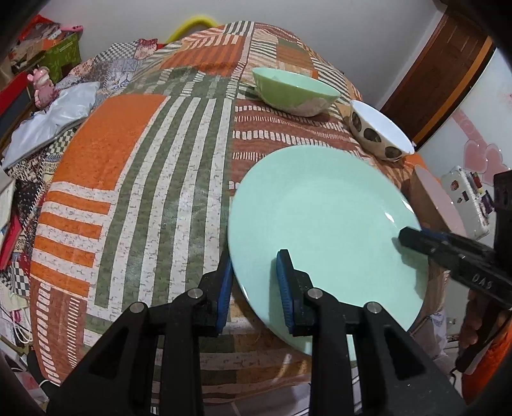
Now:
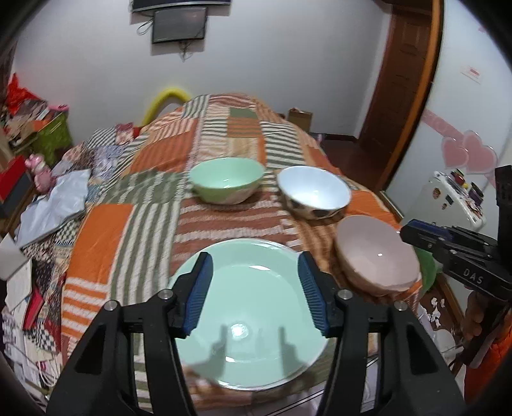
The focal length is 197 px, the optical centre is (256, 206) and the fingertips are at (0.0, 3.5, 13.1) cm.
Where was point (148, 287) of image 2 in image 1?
[189, 193]
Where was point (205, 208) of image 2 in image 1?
[269, 111]
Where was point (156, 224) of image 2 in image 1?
[201, 117]
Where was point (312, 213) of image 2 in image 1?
[384, 150]
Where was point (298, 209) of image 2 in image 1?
[371, 141]
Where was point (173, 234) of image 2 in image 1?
[229, 129]
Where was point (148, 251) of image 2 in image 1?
[188, 145]
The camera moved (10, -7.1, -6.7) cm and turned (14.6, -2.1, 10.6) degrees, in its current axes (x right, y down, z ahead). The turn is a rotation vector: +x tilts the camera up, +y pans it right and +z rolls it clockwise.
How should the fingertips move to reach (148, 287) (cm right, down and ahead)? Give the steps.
Match in image 1: (189, 193)
Lens distortion: too large to triangulate
Depth: about 22.6 cm
Right of the camera: about -14.9 cm
Down from the camera: about 11.1 cm
From the fingertips = (right, down, depth) - fingertips = (-14.9, 11.1, 22.6) - (0.0, 3.5, 13.1) = (-14.9, 7.6, 9.5) cm
Is that point where the fingertips would close? no
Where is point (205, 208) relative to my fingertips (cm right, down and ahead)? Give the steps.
Match in image 1: (269, 111)
Lens distortion: small
Corrected for the turn = (269, 111) rotated by (-14.6, 2.1, -10.6) degrees = (263, 166)
Disparity in x = 263 - 205 = 58 px
Pixels from centre = 263 - 256 = 7 px
Depth = (focal length * move right - pixels from centre * move ahead) / disparity = (197 * 10 - 7 * (-6.7)) / 58 = (1970 - (-46.9)) / 58 = 2016.9 / 58 = 34.8 cm
Right of the camera: about -9.3 cm
Down from the camera: about 0.4 cm
From the fingertips = (right, down, depth) - fingertips = (-9.3, 0.4, 34.8) - (0.0, 3.5, 13.1) = (-9.3, -3.1, 21.7) cm
Is that point where the fingertips would close? no
